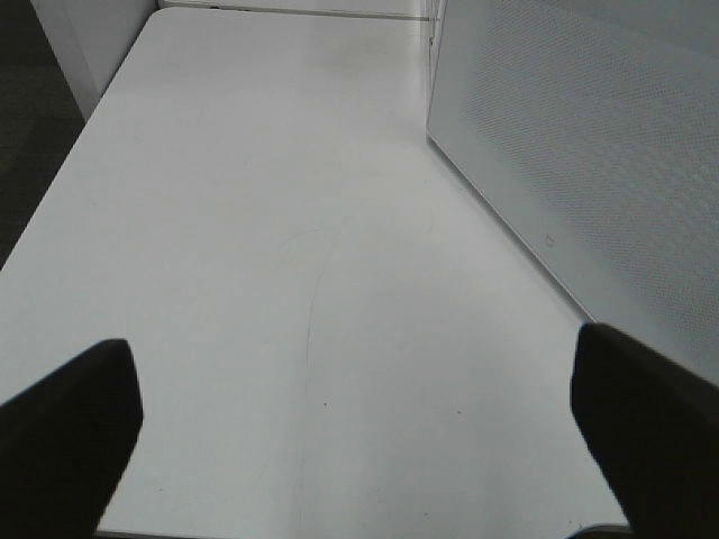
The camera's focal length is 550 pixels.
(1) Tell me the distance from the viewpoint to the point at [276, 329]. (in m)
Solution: 0.419 m
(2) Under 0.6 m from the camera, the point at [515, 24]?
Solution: yes
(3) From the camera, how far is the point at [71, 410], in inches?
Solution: 3.8 in
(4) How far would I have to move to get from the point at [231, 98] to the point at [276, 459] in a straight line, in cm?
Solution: 38.9 cm
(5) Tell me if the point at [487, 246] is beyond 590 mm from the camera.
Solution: no
